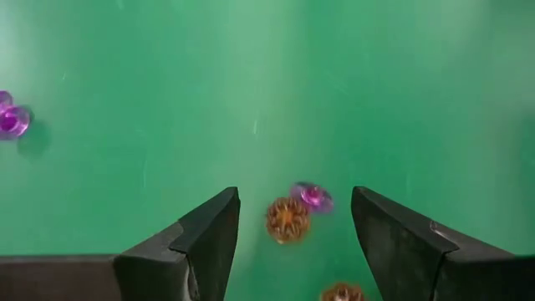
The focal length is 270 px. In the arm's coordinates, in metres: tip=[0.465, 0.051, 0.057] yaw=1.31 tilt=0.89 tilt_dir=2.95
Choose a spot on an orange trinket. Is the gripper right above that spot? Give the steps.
Orange trinket: pixel (287, 219)
Spot straight below the gripper: (296, 224)
Gap right in the picture ≈ -0.004 m
Gap up in the picture ≈ 0.002 m
Picture right, in the arm's axes = (cos(yaw), sin(yaw)) = (cos(1.31), sin(1.31)) = (0.258, 0.966)
Picture up, in the arm's axes = (-sin(yaw), cos(yaw)) = (-0.966, 0.258)
Move = gap right · picture right + gap up · picture up = -0.004 · (0.258, 0.966) + 0.002 · (-0.966, 0.258) = (-0.003, -0.003) m
Target = tip + move = (0.465, 0.051) + (-0.003, -0.003) = (0.462, 0.048) m
Distance to move = √((-0.003)² + (-0.003)²) = 0.004 m
Lined up (within 0.02 m)? 0.004 < 0.02, so yes
